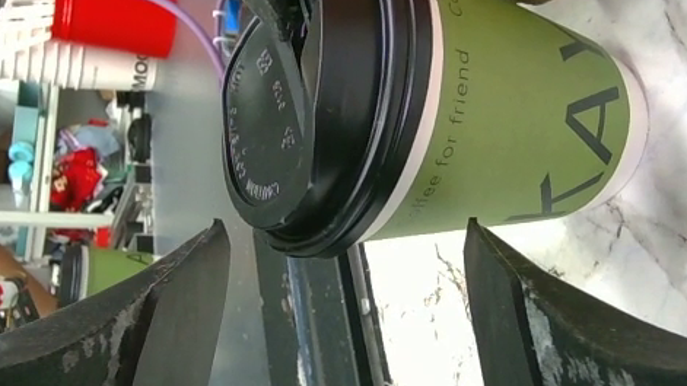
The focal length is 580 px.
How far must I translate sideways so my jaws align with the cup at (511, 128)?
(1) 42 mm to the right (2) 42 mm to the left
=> (1)
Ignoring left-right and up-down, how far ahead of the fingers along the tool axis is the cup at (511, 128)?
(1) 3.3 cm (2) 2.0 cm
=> (2)
